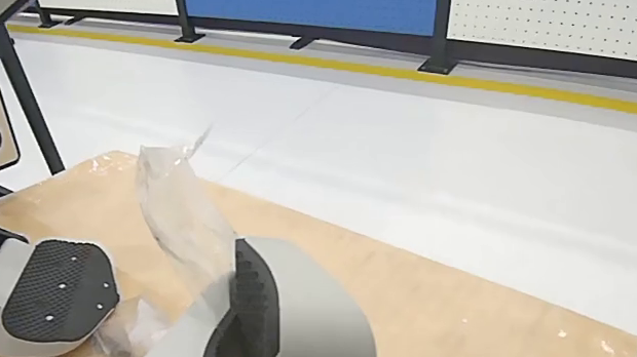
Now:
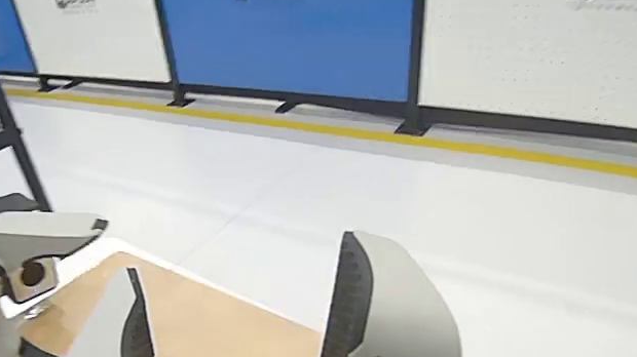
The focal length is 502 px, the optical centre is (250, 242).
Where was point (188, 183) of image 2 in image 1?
[198, 121]
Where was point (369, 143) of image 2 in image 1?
[390, 80]
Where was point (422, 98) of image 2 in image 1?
[451, 32]
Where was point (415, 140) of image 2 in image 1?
[440, 78]
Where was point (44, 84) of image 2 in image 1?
[46, 19]
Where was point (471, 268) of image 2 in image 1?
[497, 212]
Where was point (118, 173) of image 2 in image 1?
[125, 111]
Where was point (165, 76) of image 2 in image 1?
[173, 8]
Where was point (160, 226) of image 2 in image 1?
hidden
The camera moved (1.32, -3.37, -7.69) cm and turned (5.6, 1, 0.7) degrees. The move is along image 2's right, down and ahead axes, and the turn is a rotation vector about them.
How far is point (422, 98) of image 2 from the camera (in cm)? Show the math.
Same point in image 1: (451, 32)
Lens distortion: too large to triangulate
Estimated depth ~ 221.3 cm
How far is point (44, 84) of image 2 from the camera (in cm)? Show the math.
Same point in image 1: (46, 19)
Lens distortion: small
With the camera's turn undone = (46, 19) rotated by (-5.6, -1, -0.7) degrees = (41, 77)
Disparity in y = 77 - 84 = -7 px, too small to triangulate
Estimated depth ~ 345.9 cm
